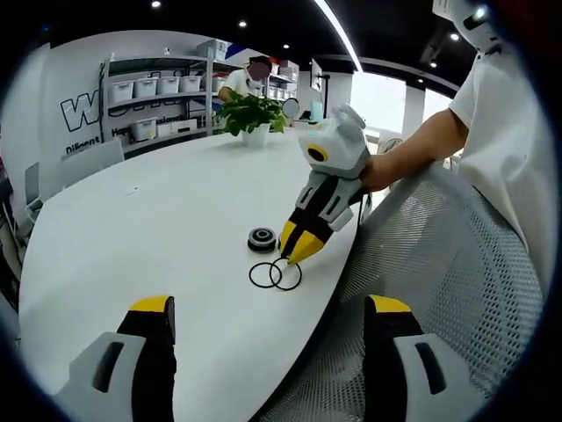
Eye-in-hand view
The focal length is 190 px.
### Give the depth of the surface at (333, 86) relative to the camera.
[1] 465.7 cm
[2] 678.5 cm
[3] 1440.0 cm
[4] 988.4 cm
1

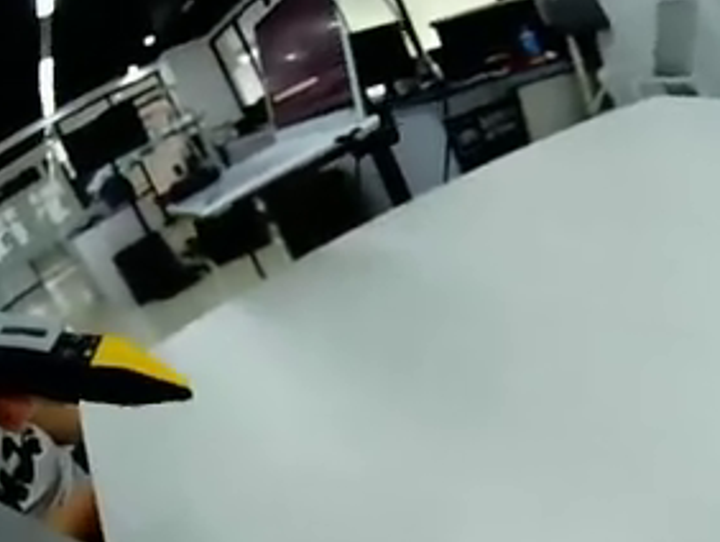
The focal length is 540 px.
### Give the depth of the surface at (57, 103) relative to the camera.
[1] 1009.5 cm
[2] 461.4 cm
2

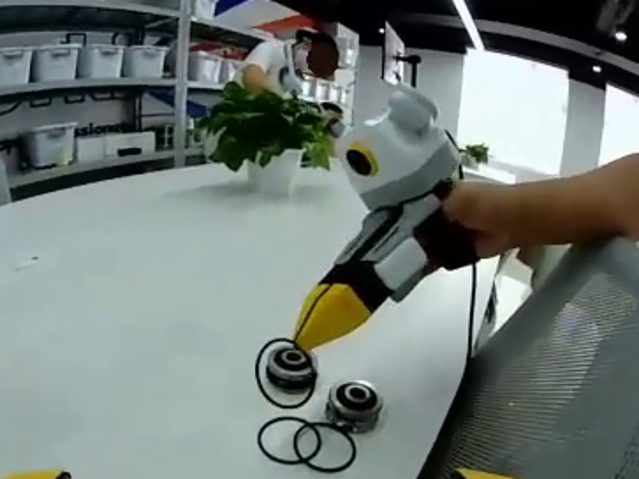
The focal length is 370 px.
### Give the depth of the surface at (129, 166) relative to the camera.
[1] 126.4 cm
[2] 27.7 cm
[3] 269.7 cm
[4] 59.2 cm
3

